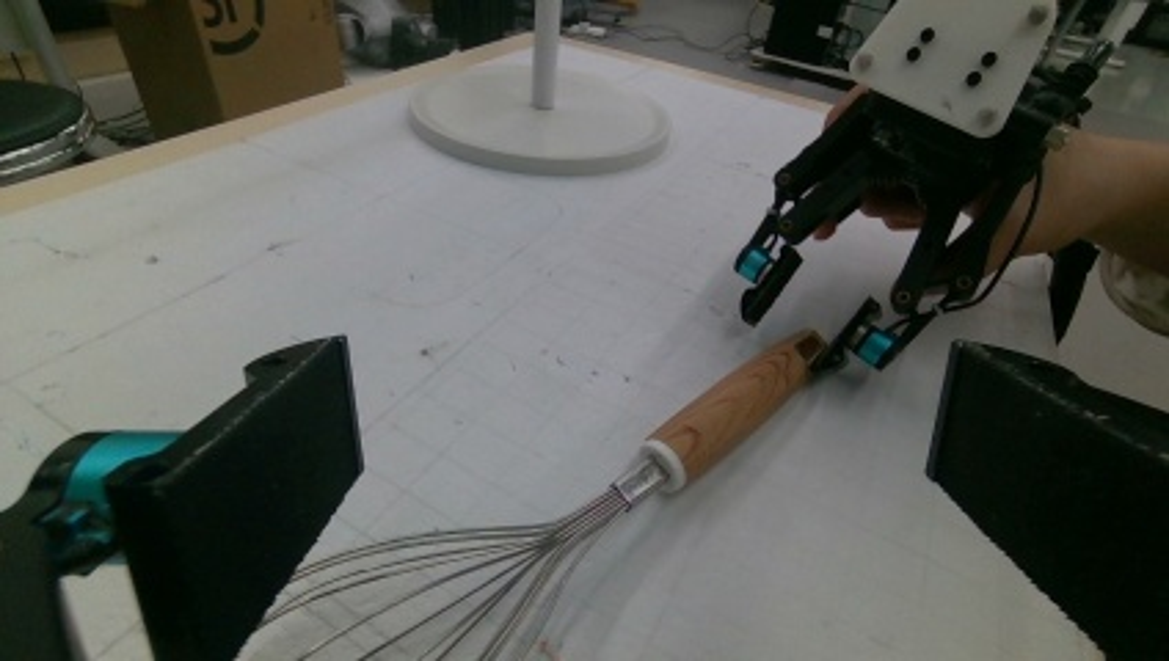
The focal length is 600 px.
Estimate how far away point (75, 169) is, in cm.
35.1
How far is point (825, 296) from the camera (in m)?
0.34
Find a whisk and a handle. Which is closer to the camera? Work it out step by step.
Whisk: pixel (448, 593), depth ≈ 18.3 cm
Handle: pixel (707, 428), depth ≈ 22.0 cm
Compare the depths: 18.3 < 22.0
Closer to the camera: whisk
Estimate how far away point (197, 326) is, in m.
0.26
